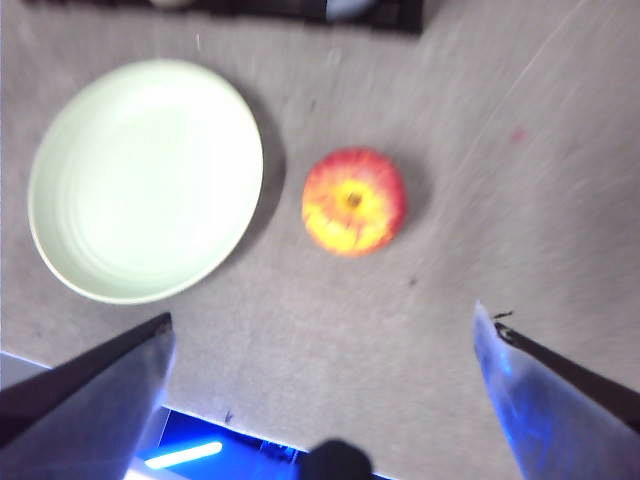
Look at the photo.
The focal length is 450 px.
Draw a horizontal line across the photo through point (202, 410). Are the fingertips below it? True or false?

False.

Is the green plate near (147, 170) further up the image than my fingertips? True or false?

True.

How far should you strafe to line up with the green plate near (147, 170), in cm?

Left 15.2cm.

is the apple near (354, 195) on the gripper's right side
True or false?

True.

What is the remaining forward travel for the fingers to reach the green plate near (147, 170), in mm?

264mm.

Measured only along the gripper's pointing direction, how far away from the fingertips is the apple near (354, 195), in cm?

15.8cm.

